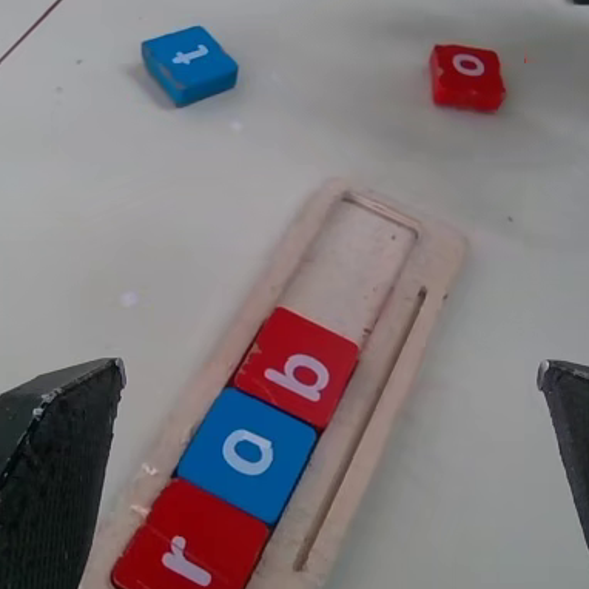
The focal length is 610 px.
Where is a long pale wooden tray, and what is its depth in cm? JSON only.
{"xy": [363, 298], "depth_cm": 20.8}
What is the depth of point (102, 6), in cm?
26.4
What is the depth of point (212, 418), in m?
0.179
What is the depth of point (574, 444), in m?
0.091
